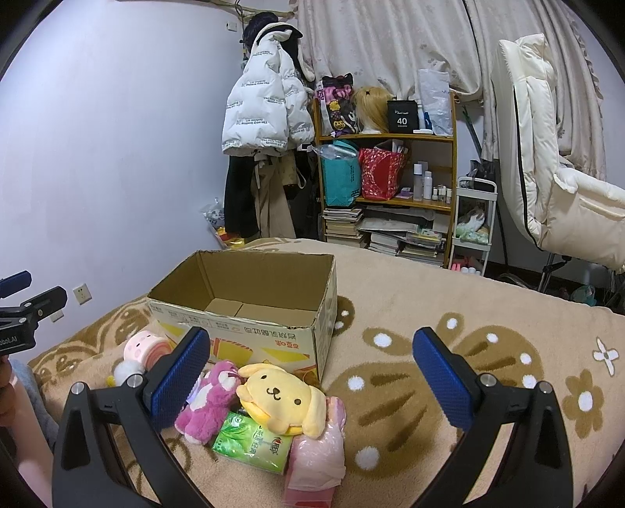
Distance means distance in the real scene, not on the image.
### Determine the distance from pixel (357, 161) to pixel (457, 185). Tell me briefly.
Close to 49 centimeters.

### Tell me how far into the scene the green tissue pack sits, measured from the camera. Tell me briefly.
Around 18 centimeters.

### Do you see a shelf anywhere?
Yes.

